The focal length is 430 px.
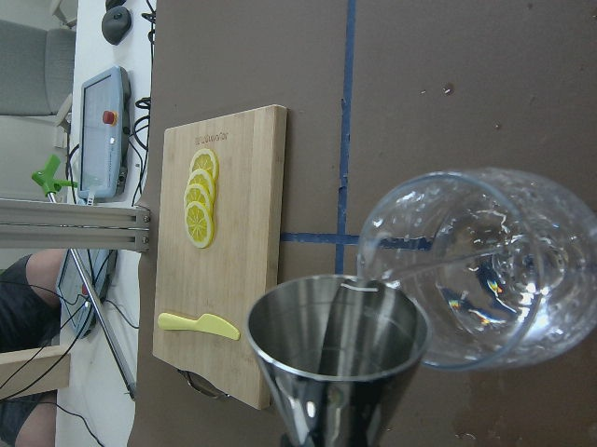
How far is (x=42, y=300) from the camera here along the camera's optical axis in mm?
1356

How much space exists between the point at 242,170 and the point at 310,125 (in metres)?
0.10

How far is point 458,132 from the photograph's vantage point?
34.1 cm

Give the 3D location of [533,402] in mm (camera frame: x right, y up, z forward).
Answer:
(160, -121, 296)

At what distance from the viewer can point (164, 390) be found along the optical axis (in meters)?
0.63

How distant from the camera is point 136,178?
0.95m

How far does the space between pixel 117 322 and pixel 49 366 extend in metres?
0.35

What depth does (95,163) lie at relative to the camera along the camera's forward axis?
3.449 feet

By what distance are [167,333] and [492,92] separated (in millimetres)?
496

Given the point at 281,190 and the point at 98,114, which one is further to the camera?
the point at 98,114

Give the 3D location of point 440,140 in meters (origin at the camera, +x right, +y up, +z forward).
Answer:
(0.115, 0.070, 0.351)

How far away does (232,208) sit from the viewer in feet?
1.68

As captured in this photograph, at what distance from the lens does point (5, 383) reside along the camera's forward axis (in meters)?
1.08

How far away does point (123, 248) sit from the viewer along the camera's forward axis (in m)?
0.65

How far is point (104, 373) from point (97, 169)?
48.8 centimetres

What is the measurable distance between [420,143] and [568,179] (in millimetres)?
115

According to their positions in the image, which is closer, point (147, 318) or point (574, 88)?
point (574, 88)

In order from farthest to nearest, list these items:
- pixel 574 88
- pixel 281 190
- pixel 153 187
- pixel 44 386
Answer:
pixel 44 386, pixel 153 187, pixel 281 190, pixel 574 88

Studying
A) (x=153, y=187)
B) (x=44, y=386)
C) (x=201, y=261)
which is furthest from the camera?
(x=44, y=386)

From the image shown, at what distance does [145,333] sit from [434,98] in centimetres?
55.0

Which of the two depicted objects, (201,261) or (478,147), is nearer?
(478,147)

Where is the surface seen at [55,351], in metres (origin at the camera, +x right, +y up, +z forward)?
(-0.672, -0.347, 1.194)

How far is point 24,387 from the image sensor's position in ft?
3.65
